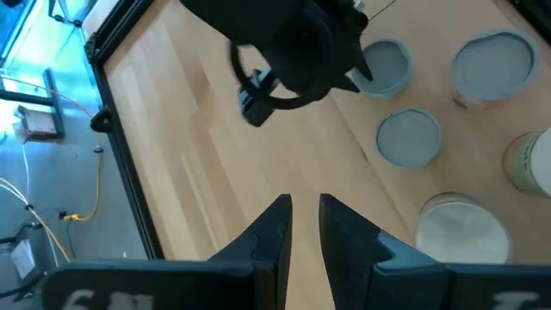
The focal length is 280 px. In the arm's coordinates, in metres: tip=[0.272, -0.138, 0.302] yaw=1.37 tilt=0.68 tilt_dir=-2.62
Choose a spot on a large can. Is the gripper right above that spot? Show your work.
Large can: pixel (461, 235)
Spot straight below the gripper: (390, 200)
Error right in the image ~ 0.064 m
Error up in the image ~ -0.028 m
Image right, in the arm's axes = (cos(yaw), sin(yaw)) = (cos(1.37), sin(1.37)) = (0.199, 0.980)
Image up, in the arm's axes = (-sin(yaw), cos(yaw)) = (-0.980, 0.199)
Move = error right * image right + error up * image up = 0.064 * (0.199, 0.980) + (-0.028) * (-0.980, 0.199) = (0.040, 0.057) m
Target = tip + move = (0.272, -0.138) + (0.040, 0.057) = (0.312, -0.081) m
Length of the move = sqrt(0.040**2 + 0.057**2) = 0.070 m
Lined up (within 0.02 m)? 0.070 >= 0.02, so no
